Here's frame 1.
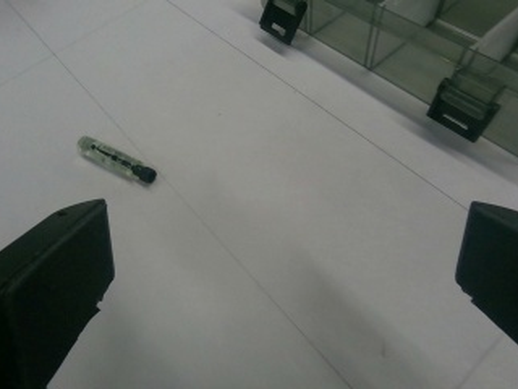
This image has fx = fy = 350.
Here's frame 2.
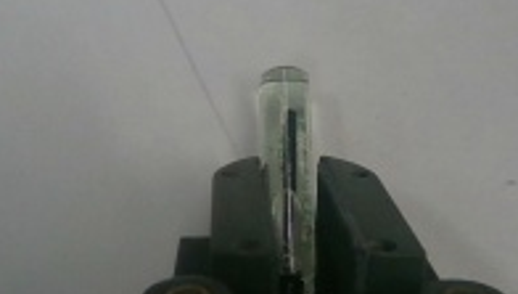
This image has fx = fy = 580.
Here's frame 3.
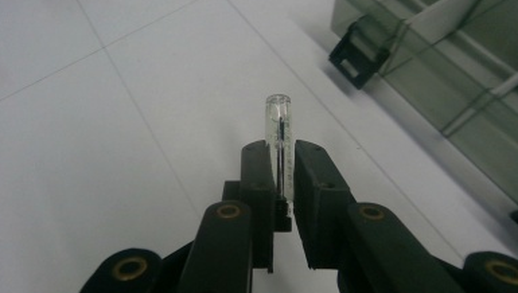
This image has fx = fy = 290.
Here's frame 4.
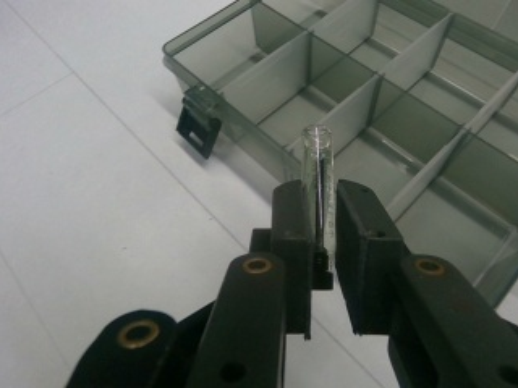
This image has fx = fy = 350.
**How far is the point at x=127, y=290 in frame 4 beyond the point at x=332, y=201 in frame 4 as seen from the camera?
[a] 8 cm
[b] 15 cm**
[a] 8 cm

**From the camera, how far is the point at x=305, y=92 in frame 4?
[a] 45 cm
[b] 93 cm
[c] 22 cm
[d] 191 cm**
[c] 22 cm

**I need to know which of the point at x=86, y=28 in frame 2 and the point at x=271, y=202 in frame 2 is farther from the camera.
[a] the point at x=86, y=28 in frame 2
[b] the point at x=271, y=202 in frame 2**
[a] the point at x=86, y=28 in frame 2

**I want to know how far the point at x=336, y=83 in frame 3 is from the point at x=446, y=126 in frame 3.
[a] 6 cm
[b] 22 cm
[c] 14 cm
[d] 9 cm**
[a] 6 cm

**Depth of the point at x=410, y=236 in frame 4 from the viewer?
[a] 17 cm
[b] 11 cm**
[a] 17 cm

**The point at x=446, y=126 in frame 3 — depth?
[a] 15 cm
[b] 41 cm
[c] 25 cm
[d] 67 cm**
[a] 15 cm

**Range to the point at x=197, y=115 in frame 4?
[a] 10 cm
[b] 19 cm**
[b] 19 cm

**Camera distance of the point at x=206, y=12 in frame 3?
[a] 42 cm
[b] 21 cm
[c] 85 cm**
[b] 21 cm

